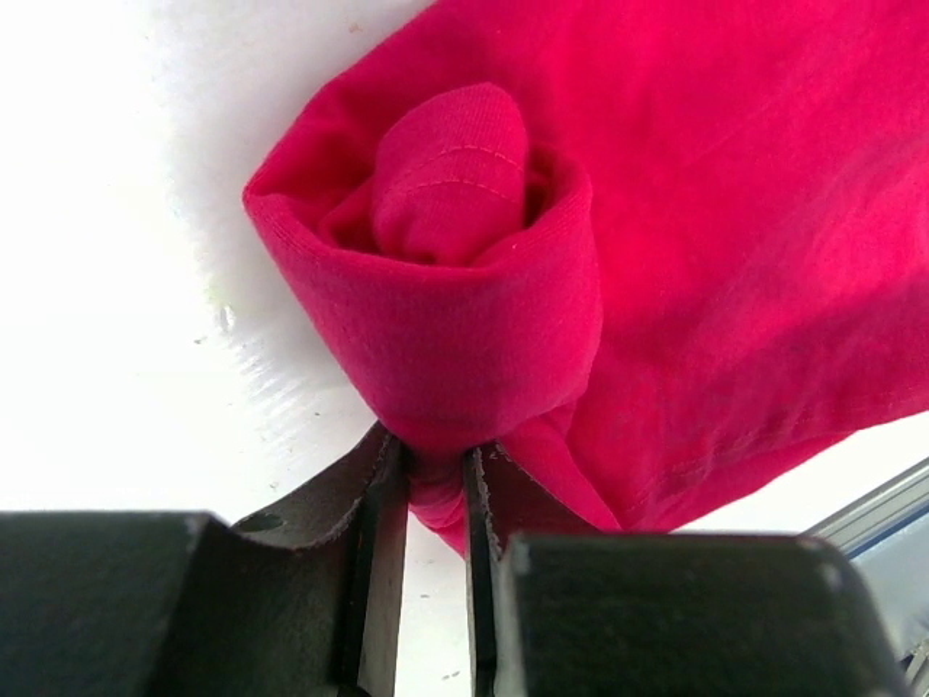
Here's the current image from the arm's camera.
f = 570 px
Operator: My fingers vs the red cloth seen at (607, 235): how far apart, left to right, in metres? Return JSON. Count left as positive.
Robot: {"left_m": -0.043}
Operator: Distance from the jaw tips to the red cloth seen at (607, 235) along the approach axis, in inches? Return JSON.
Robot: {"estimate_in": 1.5}
